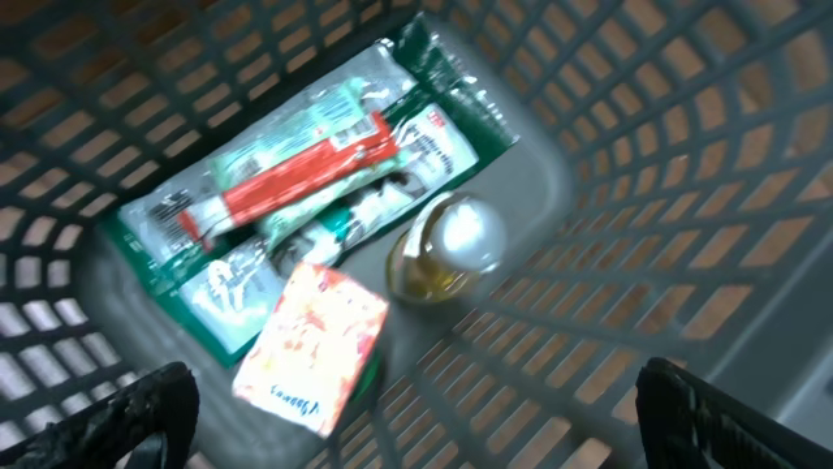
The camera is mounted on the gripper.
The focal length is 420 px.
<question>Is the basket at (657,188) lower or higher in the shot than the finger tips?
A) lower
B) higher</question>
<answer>B</answer>
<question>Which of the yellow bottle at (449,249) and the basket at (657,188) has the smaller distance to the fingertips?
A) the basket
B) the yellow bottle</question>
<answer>B</answer>
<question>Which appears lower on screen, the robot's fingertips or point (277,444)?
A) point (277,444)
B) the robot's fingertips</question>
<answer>A</answer>
